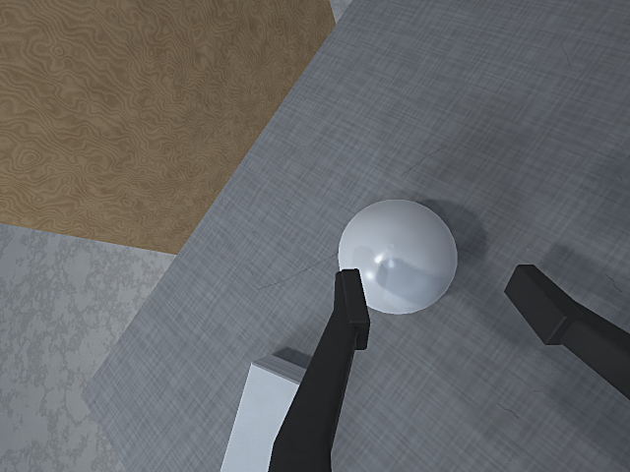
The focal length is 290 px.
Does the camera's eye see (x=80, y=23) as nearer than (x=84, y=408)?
Yes

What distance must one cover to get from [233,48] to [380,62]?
0.454 metres

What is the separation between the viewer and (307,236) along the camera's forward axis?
22.6 cm

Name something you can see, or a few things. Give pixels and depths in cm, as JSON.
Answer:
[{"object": "ball", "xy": [399, 255], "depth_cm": 13.7}, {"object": "block", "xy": [261, 413], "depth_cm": 18.0}]

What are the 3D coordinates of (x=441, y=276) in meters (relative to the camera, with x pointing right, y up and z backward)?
(0.063, -0.020, -0.141)

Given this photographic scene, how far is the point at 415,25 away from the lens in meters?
0.233

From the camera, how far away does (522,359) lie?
16.7 centimetres

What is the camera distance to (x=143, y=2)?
0.419m

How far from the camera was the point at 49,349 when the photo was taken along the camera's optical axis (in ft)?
5.185

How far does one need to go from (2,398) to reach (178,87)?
2230mm

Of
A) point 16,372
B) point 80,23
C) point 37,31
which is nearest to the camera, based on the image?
point 37,31

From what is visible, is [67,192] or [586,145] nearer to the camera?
[586,145]

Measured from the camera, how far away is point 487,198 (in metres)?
0.190

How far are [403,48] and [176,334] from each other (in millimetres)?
305

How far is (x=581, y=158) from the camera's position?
178 millimetres

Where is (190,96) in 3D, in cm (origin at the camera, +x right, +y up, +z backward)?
(-24.0, 26.9, -55.0)

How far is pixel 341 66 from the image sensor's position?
248 mm

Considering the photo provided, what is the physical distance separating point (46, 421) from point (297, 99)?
2.144m
